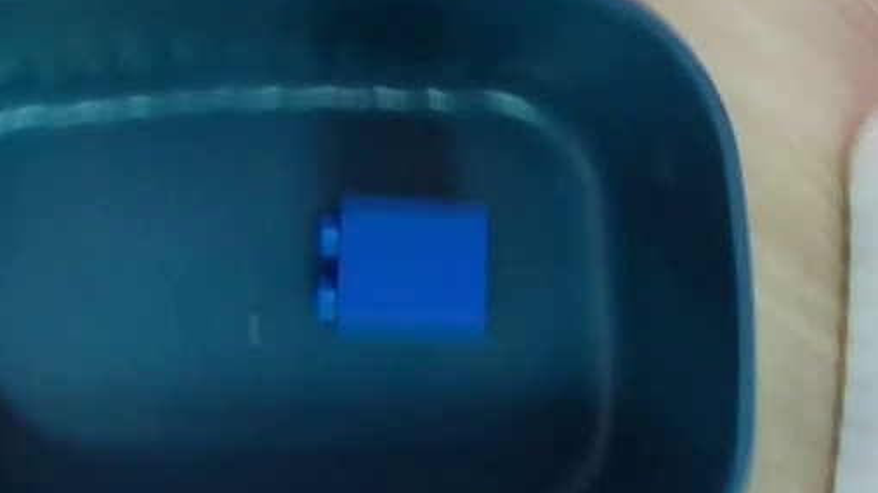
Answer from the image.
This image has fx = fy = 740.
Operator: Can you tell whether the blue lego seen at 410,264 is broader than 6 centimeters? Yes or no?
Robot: no
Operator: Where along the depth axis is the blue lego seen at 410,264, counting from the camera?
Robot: It's roughly 18.5 centimeters from the lens.
